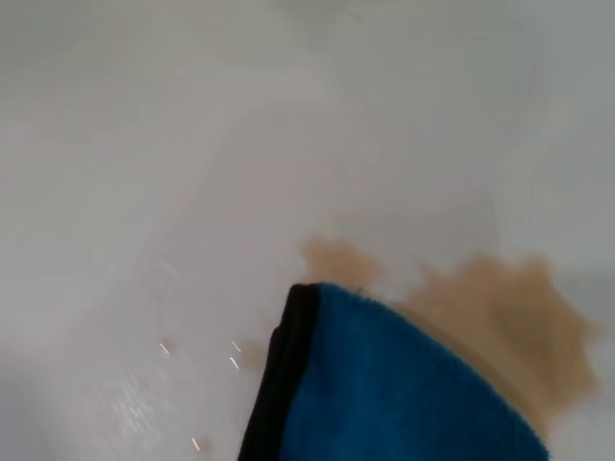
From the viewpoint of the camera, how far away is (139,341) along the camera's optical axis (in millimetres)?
206

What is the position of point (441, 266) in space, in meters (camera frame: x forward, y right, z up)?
(0.212, 0.046, -0.013)

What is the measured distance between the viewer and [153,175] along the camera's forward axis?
220mm

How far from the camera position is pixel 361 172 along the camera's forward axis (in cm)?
22.1

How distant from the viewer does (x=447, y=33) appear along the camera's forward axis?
23.4 cm

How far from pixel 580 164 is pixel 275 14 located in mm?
133

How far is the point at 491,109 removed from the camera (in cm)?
22.7

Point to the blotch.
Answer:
(519,327)

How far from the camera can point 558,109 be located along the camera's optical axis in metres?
0.227

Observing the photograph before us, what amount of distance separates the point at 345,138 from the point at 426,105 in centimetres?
3.4

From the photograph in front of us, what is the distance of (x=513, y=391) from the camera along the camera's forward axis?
0.663 feet

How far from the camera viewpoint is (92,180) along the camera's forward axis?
22.0 centimetres

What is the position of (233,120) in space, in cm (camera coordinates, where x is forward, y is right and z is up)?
(22.6, -3.1, 4.3)

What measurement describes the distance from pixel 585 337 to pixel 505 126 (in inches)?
3.26

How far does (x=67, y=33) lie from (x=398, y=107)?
0.441ft
